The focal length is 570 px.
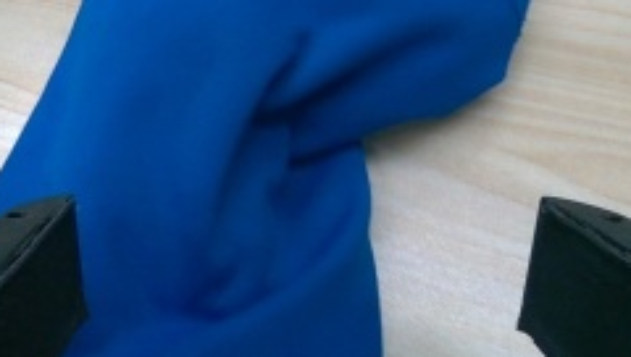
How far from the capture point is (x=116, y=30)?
130 mm

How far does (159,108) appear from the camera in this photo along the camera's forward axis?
4.81 inches

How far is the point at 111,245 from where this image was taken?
0.102 m

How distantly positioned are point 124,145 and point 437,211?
0.082 metres

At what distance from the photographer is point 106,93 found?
0.403ft

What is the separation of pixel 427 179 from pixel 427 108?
19mm

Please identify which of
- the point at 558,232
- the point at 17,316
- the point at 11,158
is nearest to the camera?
the point at 17,316

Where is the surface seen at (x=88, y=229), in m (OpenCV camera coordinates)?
(-0.042, 0.009, 0.101)

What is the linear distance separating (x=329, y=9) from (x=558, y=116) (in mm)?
73

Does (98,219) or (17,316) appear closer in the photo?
(17,316)

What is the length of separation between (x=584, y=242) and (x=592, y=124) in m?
0.091

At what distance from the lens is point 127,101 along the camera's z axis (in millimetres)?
122

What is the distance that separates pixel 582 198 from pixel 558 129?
20 mm

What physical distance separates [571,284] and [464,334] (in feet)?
0.191

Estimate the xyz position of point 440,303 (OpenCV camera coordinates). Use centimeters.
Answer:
(3.0, 3.1, 14.5)

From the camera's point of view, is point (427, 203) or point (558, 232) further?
point (427, 203)

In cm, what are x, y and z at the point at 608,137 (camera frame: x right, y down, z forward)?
(7.8, -1.1, 16.4)

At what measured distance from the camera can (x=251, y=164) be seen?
12.9cm

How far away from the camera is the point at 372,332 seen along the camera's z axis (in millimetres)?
129

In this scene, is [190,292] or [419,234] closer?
[190,292]

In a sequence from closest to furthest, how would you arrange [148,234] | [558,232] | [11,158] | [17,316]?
[17,316]
[558,232]
[148,234]
[11,158]

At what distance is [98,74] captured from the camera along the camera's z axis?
4.93 inches

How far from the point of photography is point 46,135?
5.44 inches
